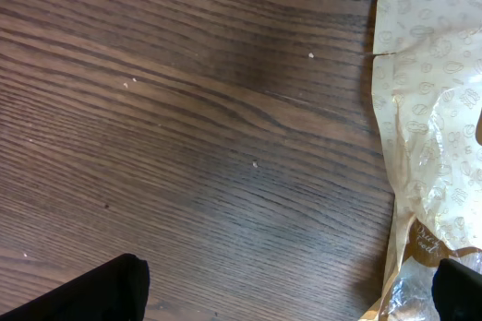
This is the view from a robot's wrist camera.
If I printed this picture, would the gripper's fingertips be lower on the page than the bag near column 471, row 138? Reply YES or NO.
YES.
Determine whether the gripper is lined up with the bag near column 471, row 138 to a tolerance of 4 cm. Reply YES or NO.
NO
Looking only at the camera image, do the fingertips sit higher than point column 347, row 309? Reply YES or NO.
YES.
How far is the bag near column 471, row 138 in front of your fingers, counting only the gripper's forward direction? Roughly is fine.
Roughly 4 cm.
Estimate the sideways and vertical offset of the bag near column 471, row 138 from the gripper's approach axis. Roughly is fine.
Right: 7 cm / up: 3 cm.
